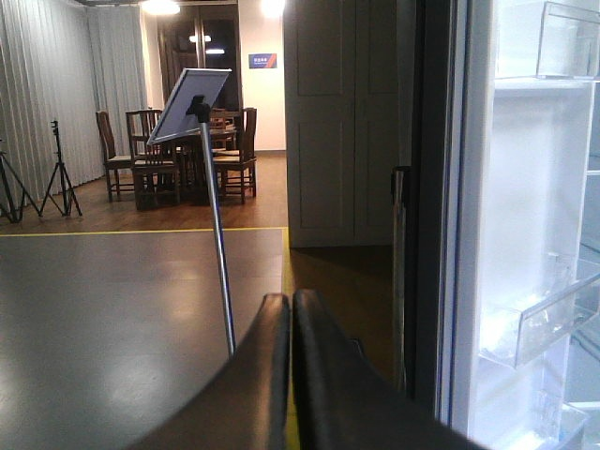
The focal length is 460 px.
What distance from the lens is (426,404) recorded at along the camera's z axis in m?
0.688

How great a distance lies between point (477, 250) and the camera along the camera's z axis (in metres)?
0.613

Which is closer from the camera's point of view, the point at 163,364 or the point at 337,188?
the point at 163,364

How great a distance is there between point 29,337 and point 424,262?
88.26 inches

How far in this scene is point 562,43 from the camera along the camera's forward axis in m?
0.688

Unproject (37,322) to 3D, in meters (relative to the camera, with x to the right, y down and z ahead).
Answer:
(-1.310, 0.623, 2.434)

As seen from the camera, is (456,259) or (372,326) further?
(372,326)

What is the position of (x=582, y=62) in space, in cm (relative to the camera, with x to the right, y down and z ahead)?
(45.3, -21.7, 72.0)

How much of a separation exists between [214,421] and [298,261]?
3.255m

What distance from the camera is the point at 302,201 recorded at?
3.600 metres

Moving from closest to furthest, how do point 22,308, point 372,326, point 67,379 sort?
point 67,379
point 372,326
point 22,308

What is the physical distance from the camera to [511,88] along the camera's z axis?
614mm

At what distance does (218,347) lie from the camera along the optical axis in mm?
2097

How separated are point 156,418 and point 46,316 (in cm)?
122.5

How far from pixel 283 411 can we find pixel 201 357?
2085 millimetres

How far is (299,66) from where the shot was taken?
335.6 centimetres

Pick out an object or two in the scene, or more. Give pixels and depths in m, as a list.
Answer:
- tilted board [187,104]: 1.229 m

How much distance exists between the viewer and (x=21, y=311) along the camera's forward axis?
2.580 meters
